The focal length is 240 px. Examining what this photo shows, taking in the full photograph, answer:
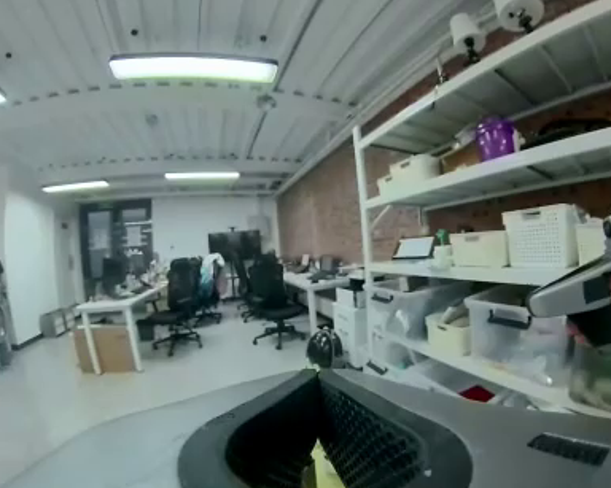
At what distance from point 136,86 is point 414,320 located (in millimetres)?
3029

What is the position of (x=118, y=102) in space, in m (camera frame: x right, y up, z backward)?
(-1.934, 1.479, -1.942)

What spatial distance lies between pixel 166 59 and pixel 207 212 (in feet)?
12.457

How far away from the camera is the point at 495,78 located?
762mm

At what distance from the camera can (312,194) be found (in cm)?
387.3

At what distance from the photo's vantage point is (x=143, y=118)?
94.17 inches

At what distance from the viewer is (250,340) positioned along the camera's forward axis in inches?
114.11

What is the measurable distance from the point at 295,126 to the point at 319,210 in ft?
4.200

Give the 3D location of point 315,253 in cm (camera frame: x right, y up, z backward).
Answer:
(16.8, -15.4, -387.1)

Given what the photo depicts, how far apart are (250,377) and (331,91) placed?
3045 millimetres

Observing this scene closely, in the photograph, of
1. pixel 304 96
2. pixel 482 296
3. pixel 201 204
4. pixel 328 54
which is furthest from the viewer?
pixel 201 204

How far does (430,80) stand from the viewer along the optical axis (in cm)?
168.2

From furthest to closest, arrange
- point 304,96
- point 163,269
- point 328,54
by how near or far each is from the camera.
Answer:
point 163,269
point 304,96
point 328,54

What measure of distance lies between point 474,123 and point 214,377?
112.04 inches

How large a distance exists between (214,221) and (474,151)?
4.793 m

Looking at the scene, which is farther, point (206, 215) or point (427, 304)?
point (206, 215)

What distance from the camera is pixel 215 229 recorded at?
15.988 ft

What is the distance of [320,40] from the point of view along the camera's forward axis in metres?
1.671

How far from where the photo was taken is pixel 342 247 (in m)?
3.093

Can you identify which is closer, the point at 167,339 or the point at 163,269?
the point at 167,339

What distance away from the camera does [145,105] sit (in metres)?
2.082

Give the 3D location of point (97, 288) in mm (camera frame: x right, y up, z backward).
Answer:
(-2329, -482, -2201)

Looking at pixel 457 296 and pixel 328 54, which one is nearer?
pixel 457 296
